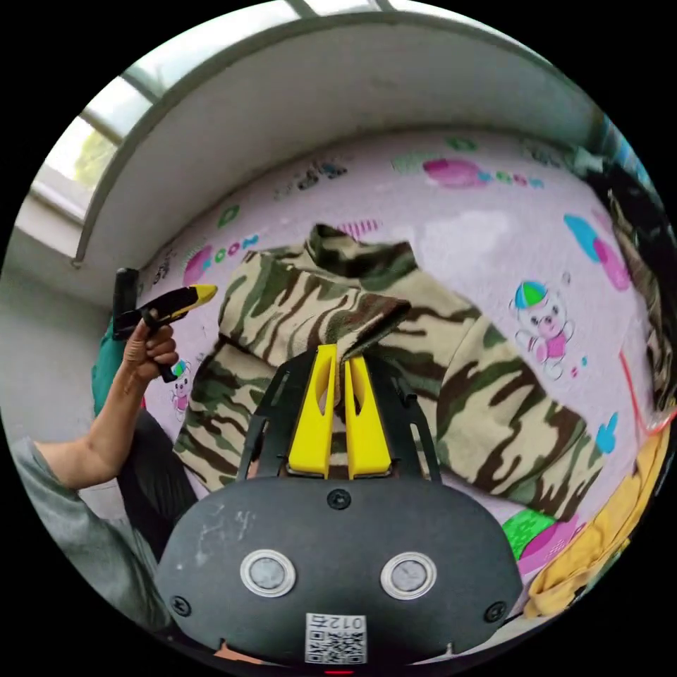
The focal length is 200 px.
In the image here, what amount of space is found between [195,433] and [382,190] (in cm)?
74.9

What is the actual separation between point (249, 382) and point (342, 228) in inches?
14.72

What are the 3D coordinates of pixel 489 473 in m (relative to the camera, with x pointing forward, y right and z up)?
(0.182, 0.199, -0.171)

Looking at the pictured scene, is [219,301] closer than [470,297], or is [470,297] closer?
[470,297]

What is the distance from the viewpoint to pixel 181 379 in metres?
0.458

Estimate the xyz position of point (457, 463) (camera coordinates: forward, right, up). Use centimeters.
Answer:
(20.1, 15.4, -15.4)

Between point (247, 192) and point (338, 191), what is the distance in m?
0.427

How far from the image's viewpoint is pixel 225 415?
1.207ft

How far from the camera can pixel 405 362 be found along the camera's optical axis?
27.3 centimetres

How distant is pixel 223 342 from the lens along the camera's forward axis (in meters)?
0.404

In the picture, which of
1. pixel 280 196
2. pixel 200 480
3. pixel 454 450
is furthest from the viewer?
pixel 280 196

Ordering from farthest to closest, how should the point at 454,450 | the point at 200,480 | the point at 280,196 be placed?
the point at 280,196
the point at 200,480
the point at 454,450

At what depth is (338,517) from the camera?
3.9 cm

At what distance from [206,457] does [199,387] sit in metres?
0.172

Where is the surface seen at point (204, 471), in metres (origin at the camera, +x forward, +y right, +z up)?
(0.356, -0.330, -0.310)

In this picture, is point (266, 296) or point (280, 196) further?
point (280, 196)

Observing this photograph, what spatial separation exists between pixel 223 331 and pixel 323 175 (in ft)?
1.715

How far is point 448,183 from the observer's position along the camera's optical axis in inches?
13.11

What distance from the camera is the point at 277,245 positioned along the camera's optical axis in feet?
1.427

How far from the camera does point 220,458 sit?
1.159 feet

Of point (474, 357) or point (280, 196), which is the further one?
point (280, 196)

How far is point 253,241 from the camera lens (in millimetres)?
473

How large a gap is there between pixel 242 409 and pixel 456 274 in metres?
0.469
